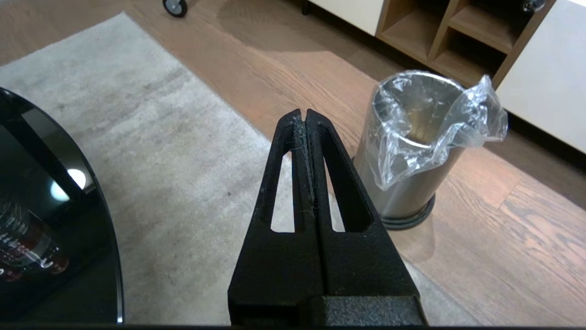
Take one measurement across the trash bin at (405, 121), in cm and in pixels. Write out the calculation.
True size ≈ 19.8 cm
Endpoints: (374, 91), (451, 166)
Apparent size = √((451 - 374)² + (166 - 91)²) = 107 px
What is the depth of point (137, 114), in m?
1.092
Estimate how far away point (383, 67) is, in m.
1.220
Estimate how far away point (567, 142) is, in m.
0.852
